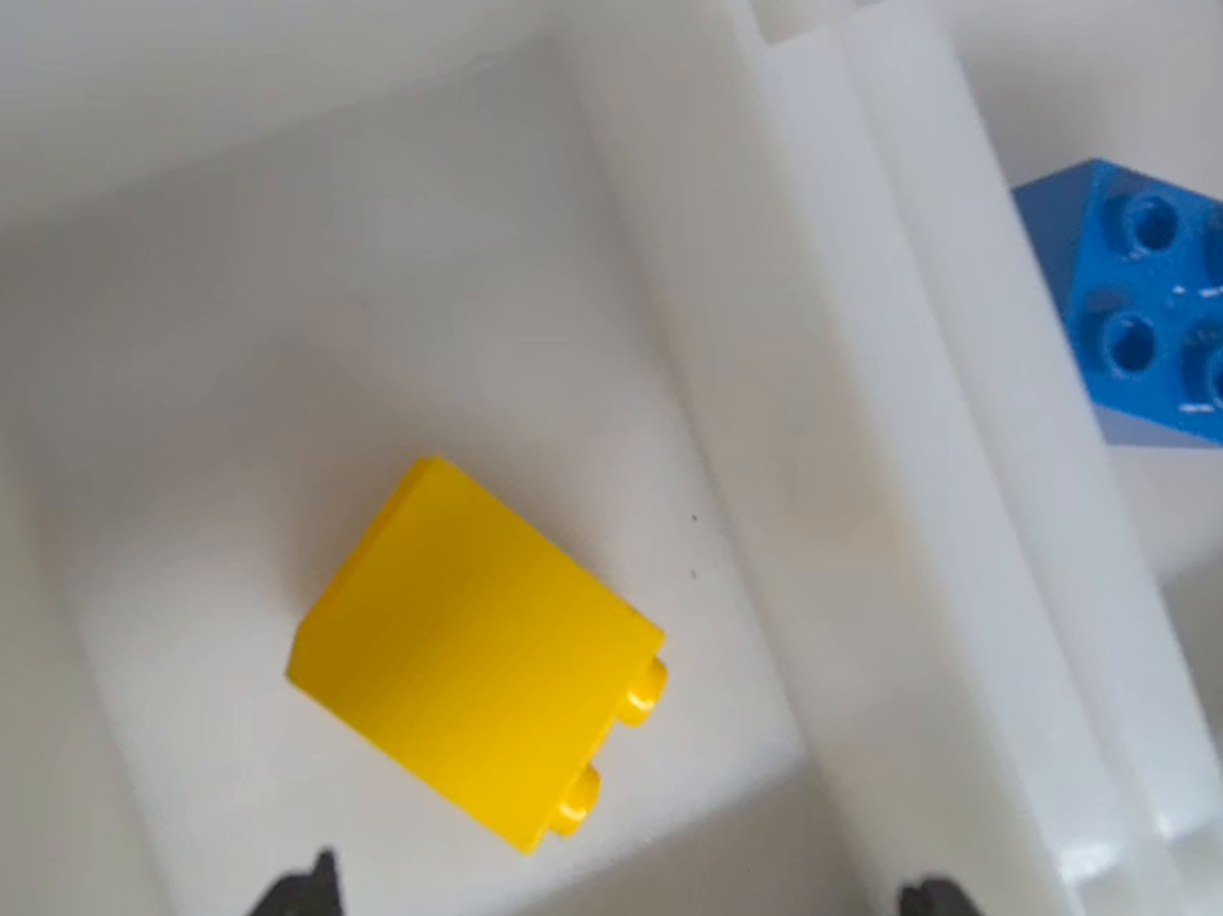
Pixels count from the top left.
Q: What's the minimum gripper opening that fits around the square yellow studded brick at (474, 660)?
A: 1.6 inches
